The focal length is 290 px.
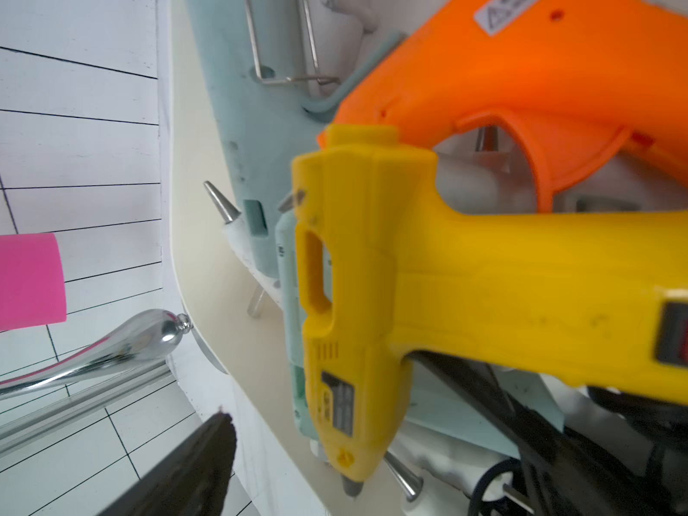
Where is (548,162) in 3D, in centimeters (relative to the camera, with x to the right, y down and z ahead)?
(4.8, -2.1, 6.4)

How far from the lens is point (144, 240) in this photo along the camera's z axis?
441 mm

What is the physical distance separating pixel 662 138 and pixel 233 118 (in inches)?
4.99

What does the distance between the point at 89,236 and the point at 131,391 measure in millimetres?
334

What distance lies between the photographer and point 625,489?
56 millimetres

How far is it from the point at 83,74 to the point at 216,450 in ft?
1.274

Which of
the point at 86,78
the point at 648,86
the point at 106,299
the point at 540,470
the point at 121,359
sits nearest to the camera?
the point at 648,86

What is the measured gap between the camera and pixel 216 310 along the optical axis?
22.6cm

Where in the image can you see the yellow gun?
(475,268)

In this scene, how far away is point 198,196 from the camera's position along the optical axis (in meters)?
0.207

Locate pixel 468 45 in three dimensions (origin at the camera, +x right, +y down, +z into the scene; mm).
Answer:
(29, -45, 64)

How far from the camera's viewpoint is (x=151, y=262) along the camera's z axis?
0.467 m

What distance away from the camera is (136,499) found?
64 mm

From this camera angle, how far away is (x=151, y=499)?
6.5 centimetres

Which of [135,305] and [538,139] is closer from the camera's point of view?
[538,139]

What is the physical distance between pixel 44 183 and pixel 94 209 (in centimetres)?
5.0

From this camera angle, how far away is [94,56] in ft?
1.020

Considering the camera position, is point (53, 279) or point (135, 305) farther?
point (135, 305)
